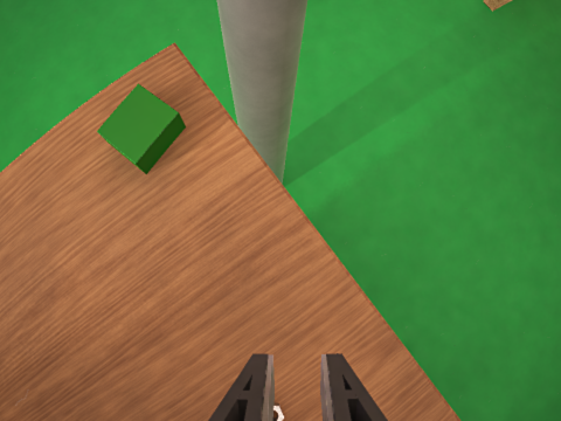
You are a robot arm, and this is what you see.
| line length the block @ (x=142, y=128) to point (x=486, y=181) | 42 in |
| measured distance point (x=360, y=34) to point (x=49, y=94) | 39 in |
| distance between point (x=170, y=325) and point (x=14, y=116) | 47 in |
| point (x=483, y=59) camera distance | 44 in |
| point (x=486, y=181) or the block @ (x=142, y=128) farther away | Point (x=486, y=181) |
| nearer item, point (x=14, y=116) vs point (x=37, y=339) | Point (x=37, y=339) |
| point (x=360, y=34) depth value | 43 in |
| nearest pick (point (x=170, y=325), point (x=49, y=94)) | Point (x=170, y=325) |
